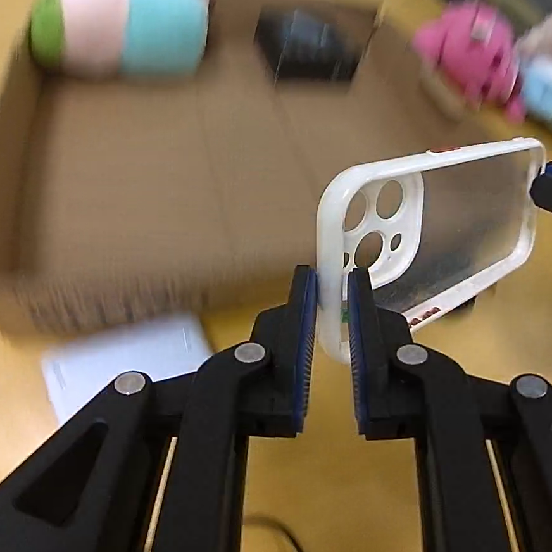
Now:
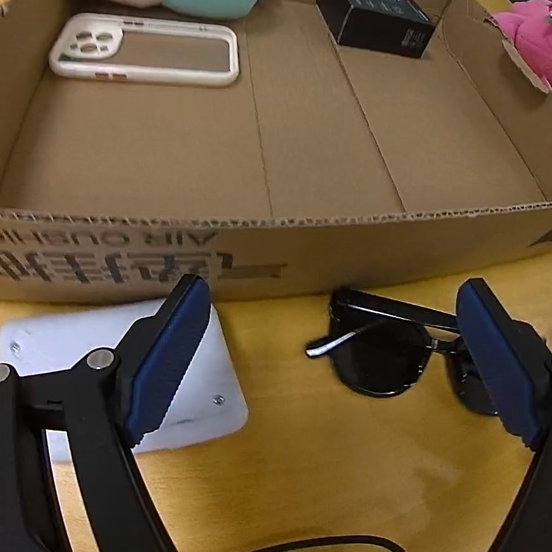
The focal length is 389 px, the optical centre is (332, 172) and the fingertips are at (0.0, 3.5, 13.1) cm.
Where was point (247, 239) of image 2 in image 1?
[220, 274]
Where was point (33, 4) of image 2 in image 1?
[15, 95]
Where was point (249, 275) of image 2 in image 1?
[223, 296]
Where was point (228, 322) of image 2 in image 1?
[209, 328]
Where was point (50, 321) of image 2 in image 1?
[81, 349]
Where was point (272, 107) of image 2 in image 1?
[221, 151]
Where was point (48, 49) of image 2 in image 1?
[30, 126]
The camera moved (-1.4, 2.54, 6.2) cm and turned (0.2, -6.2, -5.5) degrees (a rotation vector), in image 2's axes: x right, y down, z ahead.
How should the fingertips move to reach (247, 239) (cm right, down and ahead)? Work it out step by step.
Same point in image 1: (220, 274)
Lens distortion: too large to triangulate
Depth ≈ 12.7 cm
Right of the camera = (x - centre x) · depth / focal length = (247 - 332) · 12.7 / 389 = -2.8 cm
Down from the camera = (y - centre y) · depth / focal length = (239 - 172) · 12.7 / 389 = 2.2 cm
Offset = (right, down, depth) - fingertips = (-2.8, 2.2, 12.7) - (0.0, 3.5, 13.1) = (-2.8, -1.3, -0.4) cm
Is that point where the fingertips would close? maybe
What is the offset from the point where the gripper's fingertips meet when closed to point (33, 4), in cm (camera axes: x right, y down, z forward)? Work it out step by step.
Same point in image 1: (15, 95)
Lens distortion: too large to triangulate
Depth ≈ 18.3 cm
Right of the camera ≈ -19.9 cm
Down from the camera ≈ -11.2 cm
Offset = (right, down, depth) - fingertips = (-19.9, -11.2, 18.3) - (0.0, 3.5, 13.1) = (-19.9, -14.7, 5.2) cm
Is that point where the fingertips would close? no
